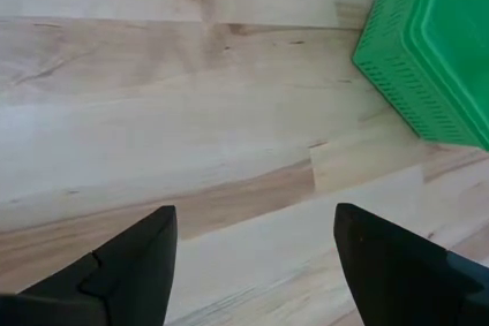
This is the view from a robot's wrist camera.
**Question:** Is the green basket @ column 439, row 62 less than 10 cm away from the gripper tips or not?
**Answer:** No

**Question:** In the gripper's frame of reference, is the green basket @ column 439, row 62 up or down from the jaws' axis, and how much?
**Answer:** Up 2.8 cm

